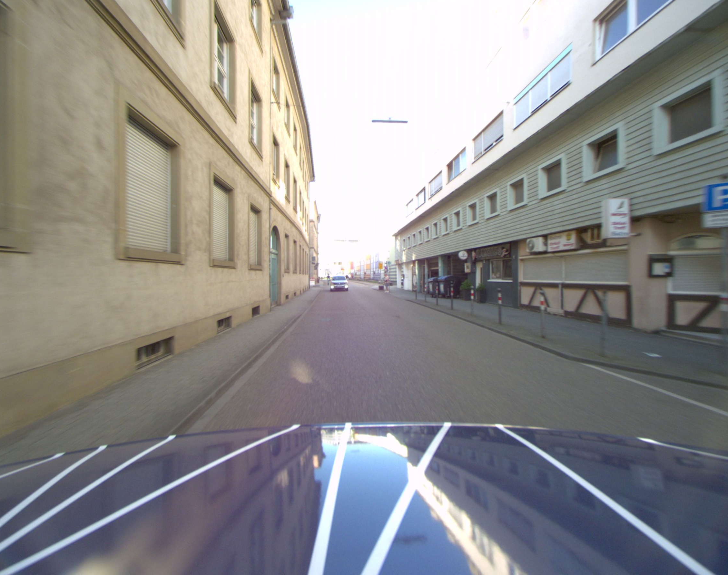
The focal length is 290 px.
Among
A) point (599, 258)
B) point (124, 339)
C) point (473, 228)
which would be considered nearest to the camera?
point (124, 339)

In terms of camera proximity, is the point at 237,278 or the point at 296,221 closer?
the point at 237,278

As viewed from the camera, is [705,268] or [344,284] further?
[344,284]

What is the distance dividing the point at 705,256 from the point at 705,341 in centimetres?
195

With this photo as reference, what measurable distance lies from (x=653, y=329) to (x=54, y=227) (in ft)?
37.7

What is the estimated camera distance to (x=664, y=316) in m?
7.62

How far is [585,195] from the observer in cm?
895

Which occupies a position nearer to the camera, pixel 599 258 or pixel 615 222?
pixel 615 222

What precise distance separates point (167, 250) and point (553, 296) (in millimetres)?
11799

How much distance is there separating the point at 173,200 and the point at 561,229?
1105 cm

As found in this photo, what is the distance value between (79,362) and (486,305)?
1520cm

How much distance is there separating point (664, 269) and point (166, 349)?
36.6 feet

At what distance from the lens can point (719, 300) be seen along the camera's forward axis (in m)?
7.15

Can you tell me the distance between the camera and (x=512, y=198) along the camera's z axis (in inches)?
492

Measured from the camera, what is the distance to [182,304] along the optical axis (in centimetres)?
550

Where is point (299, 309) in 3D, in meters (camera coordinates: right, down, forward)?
(-3.25, 1.08, 14.36)

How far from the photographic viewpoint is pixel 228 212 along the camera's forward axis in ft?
26.0

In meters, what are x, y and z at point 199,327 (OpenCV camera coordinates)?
(-3.59, 0.86, 6.21)

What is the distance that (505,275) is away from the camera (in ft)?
45.8

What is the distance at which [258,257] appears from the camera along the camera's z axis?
10.7m

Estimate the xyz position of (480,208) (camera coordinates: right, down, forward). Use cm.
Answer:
(585, -404, 1514)

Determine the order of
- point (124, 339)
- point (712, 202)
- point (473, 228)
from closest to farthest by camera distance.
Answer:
point (124, 339), point (712, 202), point (473, 228)

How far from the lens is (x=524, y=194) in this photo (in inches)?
472
